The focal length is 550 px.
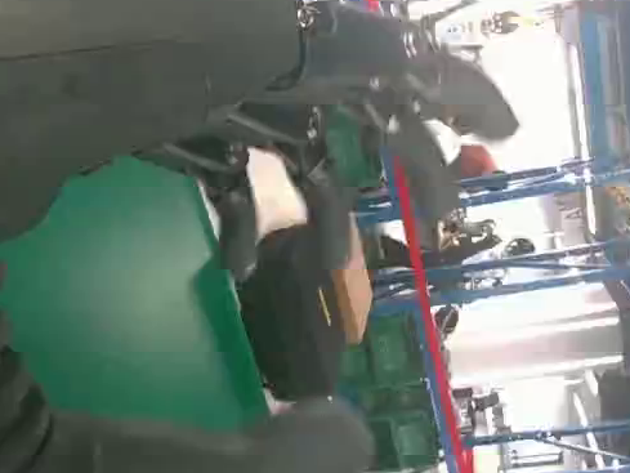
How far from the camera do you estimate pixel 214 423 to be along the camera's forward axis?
2.331 ft

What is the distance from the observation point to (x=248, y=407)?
31.63 inches

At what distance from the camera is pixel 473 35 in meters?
3.417

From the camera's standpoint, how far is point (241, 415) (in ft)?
2.596

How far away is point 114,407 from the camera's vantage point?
1.747ft

